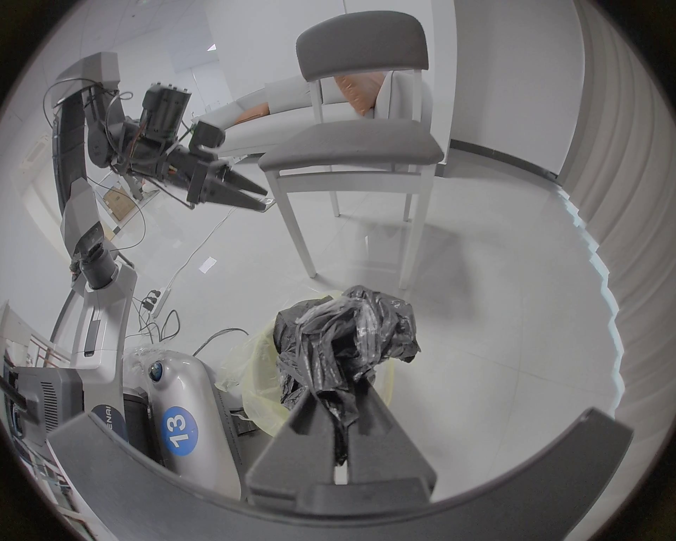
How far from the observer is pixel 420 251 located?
26.85 inches

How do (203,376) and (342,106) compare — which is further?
(342,106)

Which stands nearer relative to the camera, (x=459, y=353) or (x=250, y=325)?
(x=459, y=353)

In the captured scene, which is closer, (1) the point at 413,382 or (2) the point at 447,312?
(1) the point at 413,382

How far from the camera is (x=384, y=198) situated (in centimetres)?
93.0

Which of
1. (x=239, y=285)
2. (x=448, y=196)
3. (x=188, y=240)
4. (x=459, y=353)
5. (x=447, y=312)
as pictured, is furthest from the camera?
(x=188, y=240)

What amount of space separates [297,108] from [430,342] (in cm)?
213.8

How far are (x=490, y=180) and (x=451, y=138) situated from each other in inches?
25.42

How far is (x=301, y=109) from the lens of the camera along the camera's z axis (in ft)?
4.20

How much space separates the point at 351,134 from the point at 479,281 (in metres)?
0.63

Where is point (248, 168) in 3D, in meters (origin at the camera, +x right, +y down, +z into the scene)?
(-0.939, -1.076, 1.649)

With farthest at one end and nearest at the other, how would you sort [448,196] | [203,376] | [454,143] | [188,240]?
1. [454,143]
2. [188,240]
3. [448,196]
4. [203,376]

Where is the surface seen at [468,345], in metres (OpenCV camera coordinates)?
(0.386, 0.219, 0.443)

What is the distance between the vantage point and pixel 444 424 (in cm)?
33.5

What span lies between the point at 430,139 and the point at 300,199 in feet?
2.90

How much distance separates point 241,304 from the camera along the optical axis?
65.2 cm

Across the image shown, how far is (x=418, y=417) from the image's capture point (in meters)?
0.36

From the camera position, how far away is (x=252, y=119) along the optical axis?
1578 millimetres

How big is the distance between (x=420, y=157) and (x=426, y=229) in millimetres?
566

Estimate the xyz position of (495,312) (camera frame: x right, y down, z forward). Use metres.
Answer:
(0.527, 0.136, 0.479)

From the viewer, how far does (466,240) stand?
675mm

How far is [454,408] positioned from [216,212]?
5.389ft

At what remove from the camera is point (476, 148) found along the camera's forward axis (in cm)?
118.7
